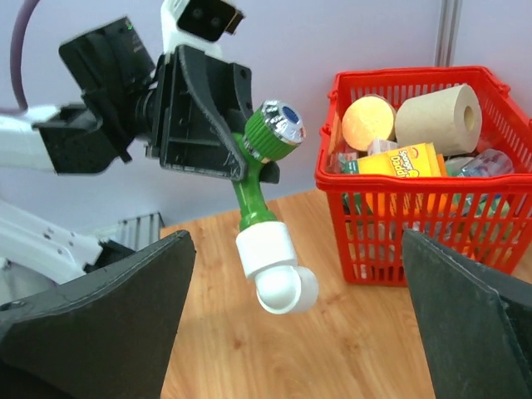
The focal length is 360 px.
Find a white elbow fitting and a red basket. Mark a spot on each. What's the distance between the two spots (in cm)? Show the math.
White elbow fitting: pixel (284, 280), depth ≈ 22.8 cm
Red basket: pixel (490, 236), depth ≈ 48.7 cm
Offset across the image ≈ 27.2 cm
Depth offset = 48.7 - 22.8 = 25.9 cm
Total distance = √(offset across the image² + depth offset²) = √(27.2² + 25.9²) = 37.6 cm
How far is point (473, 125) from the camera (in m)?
0.597
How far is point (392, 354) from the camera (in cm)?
50.0
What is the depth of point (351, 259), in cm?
56.3
